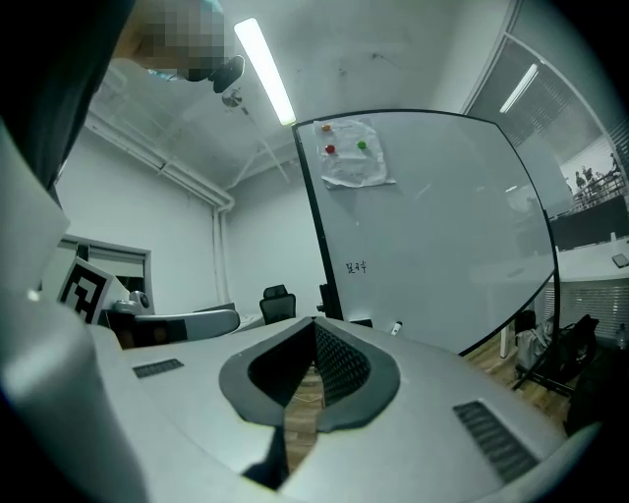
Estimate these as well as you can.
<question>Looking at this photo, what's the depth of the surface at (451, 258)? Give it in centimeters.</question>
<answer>approx. 32.4cm</answer>
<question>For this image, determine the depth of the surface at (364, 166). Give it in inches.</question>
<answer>approx. 15.5in</answer>
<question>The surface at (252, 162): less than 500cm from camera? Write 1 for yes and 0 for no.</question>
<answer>1</answer>
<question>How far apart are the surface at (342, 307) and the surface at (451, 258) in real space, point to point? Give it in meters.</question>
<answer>approx. 0.331m</answer>
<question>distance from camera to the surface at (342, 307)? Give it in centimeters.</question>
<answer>approx. 34.4cm</answer>
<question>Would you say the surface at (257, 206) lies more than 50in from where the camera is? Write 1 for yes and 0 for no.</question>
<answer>1</answer>
